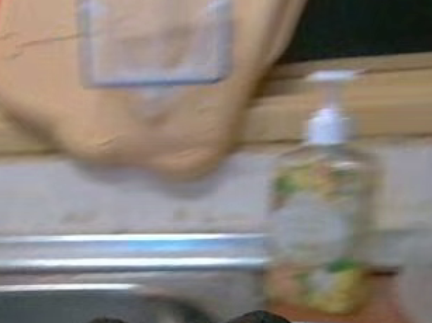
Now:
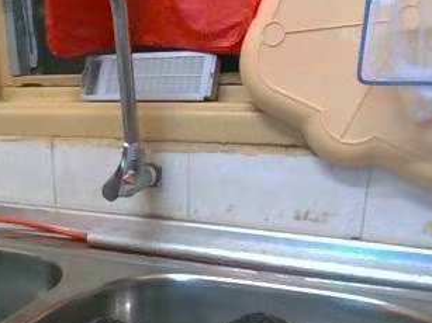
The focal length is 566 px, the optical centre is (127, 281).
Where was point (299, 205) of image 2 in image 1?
[64, 207]
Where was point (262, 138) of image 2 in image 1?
[20, 146]
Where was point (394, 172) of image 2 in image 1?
[140, 167]
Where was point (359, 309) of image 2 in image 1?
[124, 296]
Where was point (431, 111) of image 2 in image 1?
[156, 110]
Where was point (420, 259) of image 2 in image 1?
[174, 243]
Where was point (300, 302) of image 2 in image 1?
[72, 299]
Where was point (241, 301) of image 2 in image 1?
[24, 308]
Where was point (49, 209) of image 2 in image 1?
out of view
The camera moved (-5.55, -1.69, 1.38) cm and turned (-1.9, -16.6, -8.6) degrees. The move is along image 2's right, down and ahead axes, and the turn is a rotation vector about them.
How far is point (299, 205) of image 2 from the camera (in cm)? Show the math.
Same point in image 1: (64, 207)
Lens distortion: small
With the camera's turn undone = (64, 207) rotated by (1.9, 16.6, 8.6) degrees = (242, 190)
Parallax in x = 242 - 299 = -57 px
Pixels from centre = 242 - 127 = 115 px
Depth = (focal length * move right - pixels from centre * move ahead) / parallax = (566 * (-5.55) - 115 * 1.38) / (-57) = (-3141.3 - 158.7) / (-57) = -3300 / (-57) = 57.9 cm
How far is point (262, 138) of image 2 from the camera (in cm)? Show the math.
Same point in image 1: (20, 146)
Lens distortion: small
With the camera's turn undone = (20, 146) rotated by (1.9, 16.6, 8.6) degrees = (207, 125)
Parallax in x = 207 - 262 = -55 px
Pixels from centre = 207 - 127 = 80 px
Depth = (focal length * move right - pixels from centre * move ahead) / parallax = (566 * (-5.55) - 80 * 1.38) / (-55) = (-3141.3 - 110.4) / (-55) = -3251.7 / (-55) = 59.1 cm
